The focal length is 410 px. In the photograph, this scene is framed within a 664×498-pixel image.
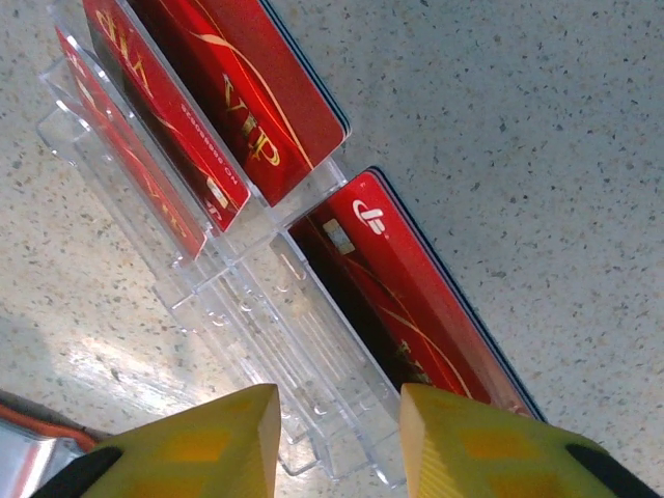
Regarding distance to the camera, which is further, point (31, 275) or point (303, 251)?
point (31, 275)

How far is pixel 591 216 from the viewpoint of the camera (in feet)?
0.675

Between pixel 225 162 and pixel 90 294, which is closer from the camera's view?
pixel 225 162

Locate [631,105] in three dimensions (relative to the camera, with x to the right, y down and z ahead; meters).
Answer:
(0.148, -0.073, 0.200)

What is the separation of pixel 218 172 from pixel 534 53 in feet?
0.554

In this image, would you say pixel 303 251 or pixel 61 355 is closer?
pixel 303 251

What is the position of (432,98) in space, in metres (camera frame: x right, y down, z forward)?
(0.049, -0.077, 0.200)

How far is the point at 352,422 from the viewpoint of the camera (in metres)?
0.221

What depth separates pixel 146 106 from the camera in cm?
13.6

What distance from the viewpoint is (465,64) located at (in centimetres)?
19.8

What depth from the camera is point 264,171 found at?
128 mm

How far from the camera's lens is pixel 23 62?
202 mm

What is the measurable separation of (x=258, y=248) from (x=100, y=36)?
0.348 feet

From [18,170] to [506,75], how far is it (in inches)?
9.96

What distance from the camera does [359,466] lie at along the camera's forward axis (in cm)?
22.4

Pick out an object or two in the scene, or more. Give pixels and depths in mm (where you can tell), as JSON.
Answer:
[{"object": "red card", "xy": [415, 301], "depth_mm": 108}, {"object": "clear tray", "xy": [272, 348]}, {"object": "red credit cards", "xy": [233, 93], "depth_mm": 118}]

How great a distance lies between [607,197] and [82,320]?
0.282 meters

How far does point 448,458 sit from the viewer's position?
60mm
